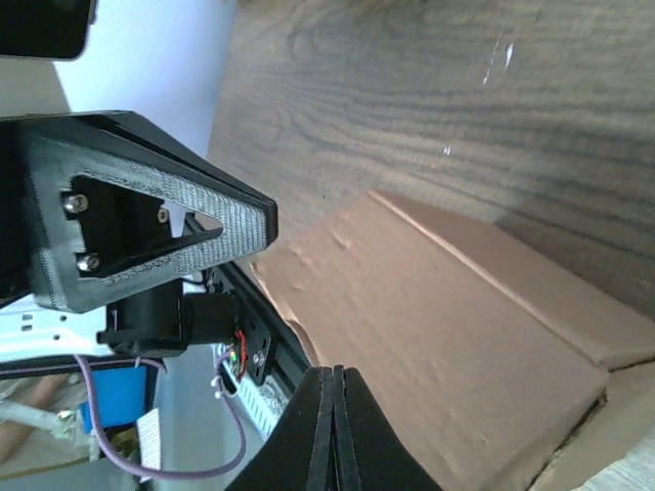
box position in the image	(450, 339)
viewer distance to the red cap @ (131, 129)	not in frame
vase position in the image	not visible
